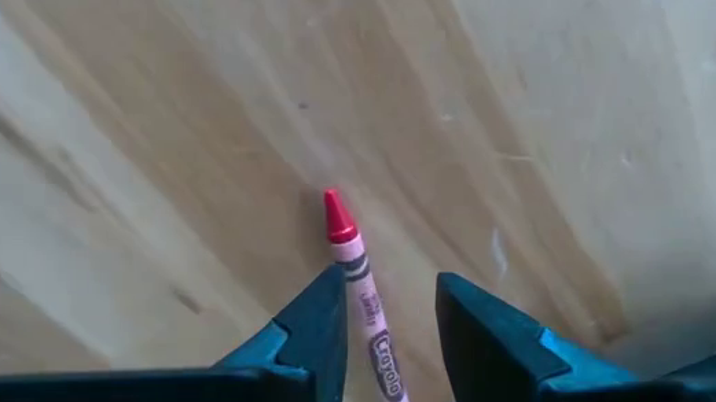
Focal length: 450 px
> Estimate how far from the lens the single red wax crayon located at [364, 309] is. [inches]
5.0in
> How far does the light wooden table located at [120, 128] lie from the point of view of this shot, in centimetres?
10.8cm
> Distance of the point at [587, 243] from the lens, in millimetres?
123mm
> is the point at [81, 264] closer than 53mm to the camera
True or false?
false
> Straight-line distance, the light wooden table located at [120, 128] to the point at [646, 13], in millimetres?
123mm
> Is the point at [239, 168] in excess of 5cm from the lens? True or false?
true
